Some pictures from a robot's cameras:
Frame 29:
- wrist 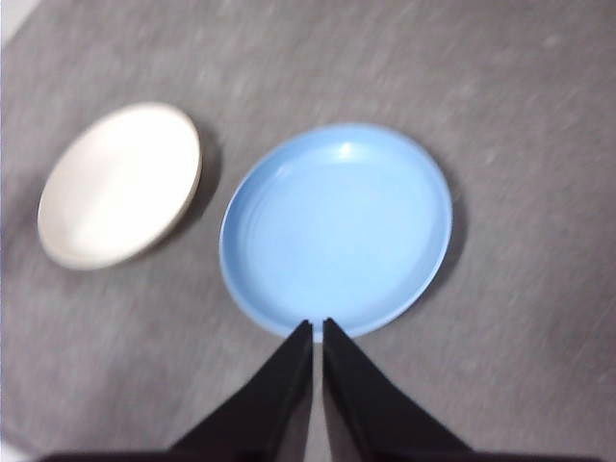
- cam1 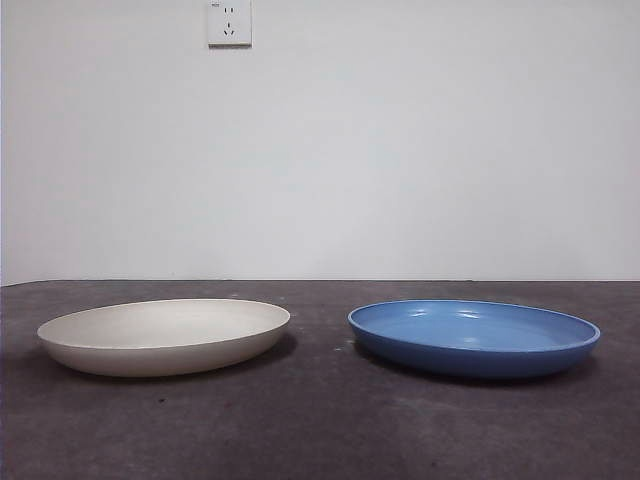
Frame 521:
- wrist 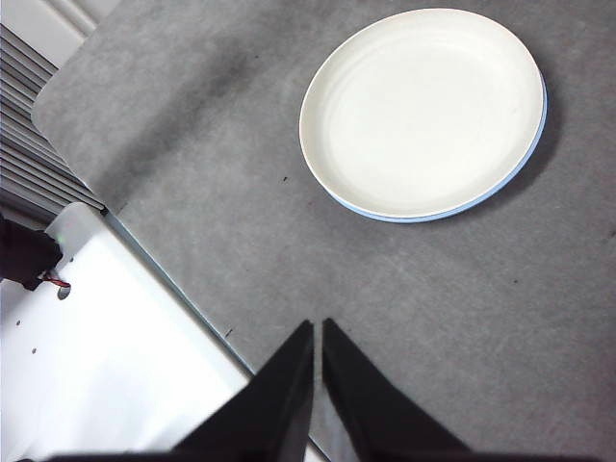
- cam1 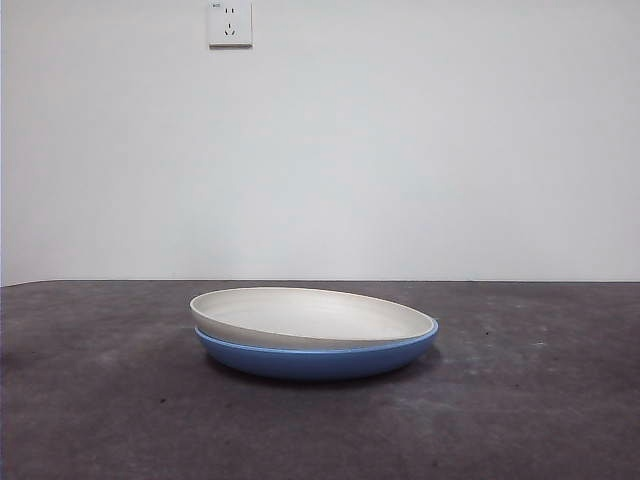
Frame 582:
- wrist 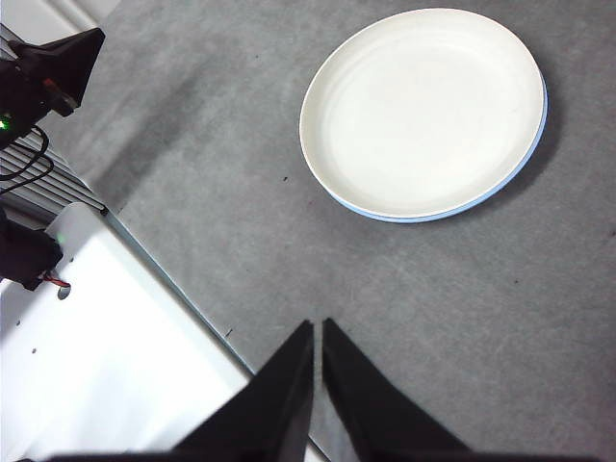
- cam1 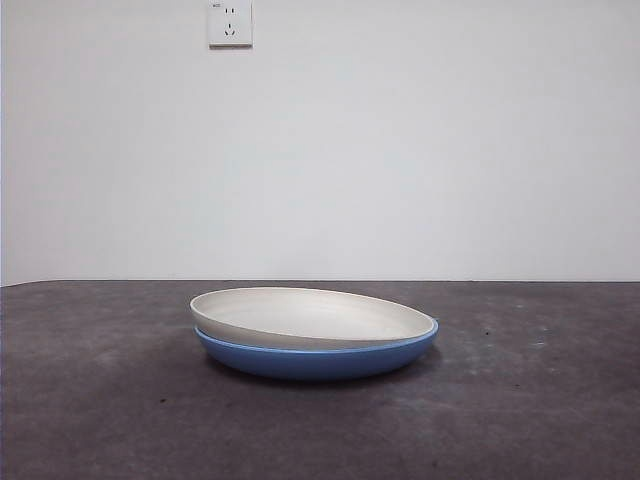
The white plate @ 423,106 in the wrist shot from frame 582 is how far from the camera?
The white plate @ 423,106 in the wrist shot from frame 582 sits about 39.3 cm away.

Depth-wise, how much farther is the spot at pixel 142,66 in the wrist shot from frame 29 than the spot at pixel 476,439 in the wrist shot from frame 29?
Close to 29.3 cm.

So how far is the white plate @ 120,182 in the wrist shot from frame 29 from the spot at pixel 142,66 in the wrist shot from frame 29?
18.7 cm or so.

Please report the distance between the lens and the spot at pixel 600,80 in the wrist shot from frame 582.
The camera is 34.8 cm from the spot at pixel 600,80 in the wrist shot from frame 582.

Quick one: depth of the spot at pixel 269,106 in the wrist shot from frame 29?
Depth: 47.7 cm.

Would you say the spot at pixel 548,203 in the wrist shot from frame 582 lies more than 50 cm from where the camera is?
No

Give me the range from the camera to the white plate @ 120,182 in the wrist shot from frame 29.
Close to 48.9 cm.

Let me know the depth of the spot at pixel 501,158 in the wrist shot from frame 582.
34.2 cm or so.

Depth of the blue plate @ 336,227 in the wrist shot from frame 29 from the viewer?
Around 38.3 cm.

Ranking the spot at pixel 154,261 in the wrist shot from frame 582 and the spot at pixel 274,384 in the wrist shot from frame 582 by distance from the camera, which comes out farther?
I'd go with the spot at pixel 154,261 in the wrist shot from frame 582.

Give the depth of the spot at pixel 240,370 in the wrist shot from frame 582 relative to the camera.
Roughly 37.4 cm from the viewpoint.

